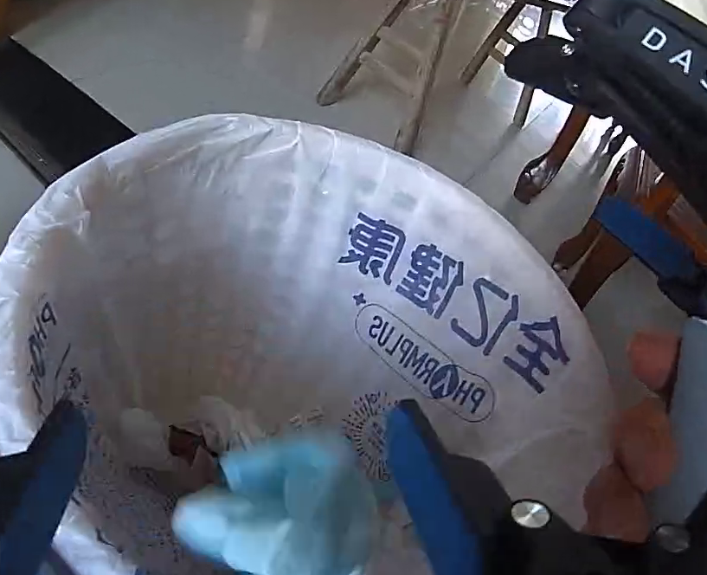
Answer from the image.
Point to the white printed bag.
column 428, row 202
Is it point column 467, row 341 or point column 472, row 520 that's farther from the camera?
point column 467, row 341
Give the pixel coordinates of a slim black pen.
I can't tell, because I don't see any slim black pen.
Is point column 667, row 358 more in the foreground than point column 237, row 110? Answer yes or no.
yes
